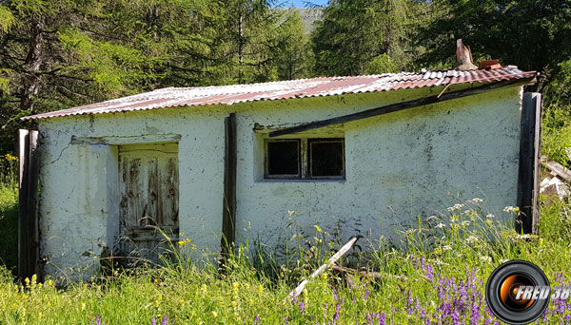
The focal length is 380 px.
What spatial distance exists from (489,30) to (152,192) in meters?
13.1

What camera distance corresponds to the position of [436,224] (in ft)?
14.9

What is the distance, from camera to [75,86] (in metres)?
11.2

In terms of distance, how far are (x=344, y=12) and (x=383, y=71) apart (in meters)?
3.07

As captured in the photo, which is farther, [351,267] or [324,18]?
[324,18]

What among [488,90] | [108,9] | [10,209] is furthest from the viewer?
[108,9]

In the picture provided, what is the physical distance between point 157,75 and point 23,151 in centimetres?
582

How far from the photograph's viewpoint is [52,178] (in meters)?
6.31

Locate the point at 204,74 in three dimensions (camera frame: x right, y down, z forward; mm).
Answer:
(-2995, -3240, 14016)

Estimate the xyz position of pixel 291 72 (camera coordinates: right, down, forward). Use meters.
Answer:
(0.37, -5.39, 22.83)

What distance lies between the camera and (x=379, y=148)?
491 centimetres

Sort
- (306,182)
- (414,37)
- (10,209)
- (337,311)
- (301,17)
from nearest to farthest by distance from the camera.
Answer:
1. (337,311)
2. (306,182)
3. (10,209)
4. (414,37)
5. (301,17)

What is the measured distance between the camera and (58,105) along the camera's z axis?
10484 mm

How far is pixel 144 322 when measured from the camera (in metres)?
3.03

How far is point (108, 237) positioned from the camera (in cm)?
607

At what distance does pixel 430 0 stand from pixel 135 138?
15.6 meters

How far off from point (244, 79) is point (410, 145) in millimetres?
10489

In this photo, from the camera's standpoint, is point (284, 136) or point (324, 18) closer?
point (284, 136)

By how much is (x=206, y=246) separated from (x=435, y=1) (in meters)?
15.5

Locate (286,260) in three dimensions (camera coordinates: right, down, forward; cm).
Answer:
(2, 126, 488)

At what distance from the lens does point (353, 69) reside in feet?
51.5

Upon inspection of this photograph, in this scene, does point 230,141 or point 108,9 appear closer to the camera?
point 230,141

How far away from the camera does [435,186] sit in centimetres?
464
